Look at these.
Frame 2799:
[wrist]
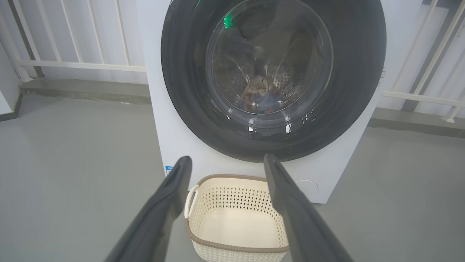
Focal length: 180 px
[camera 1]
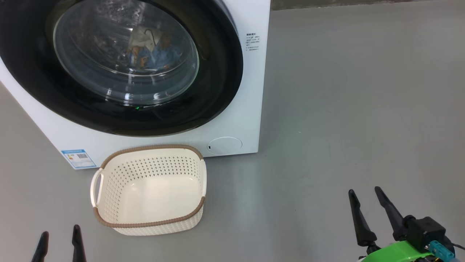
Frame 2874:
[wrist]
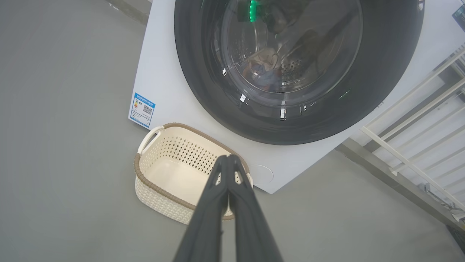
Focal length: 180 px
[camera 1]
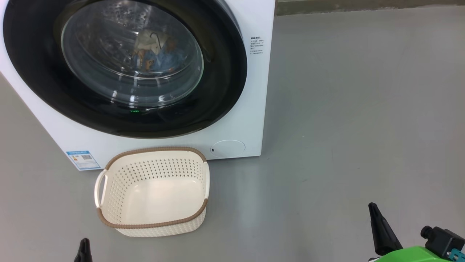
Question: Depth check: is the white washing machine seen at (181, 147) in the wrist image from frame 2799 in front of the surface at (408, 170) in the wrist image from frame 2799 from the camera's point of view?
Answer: yes

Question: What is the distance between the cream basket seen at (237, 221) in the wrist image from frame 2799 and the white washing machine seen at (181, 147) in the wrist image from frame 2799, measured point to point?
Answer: around 0.293 meters

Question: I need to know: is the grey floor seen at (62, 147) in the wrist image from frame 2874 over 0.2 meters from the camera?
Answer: yes

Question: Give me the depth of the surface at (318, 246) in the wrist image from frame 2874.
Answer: around 0.642 meters

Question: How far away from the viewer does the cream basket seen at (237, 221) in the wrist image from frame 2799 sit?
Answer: around 0.579 meters

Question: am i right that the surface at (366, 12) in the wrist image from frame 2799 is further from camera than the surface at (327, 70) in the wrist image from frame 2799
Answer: no

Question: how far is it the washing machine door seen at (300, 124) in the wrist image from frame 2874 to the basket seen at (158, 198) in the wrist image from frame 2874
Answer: around 0.367 meters

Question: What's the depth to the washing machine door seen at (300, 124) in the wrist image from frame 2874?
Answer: around 0.447 meters

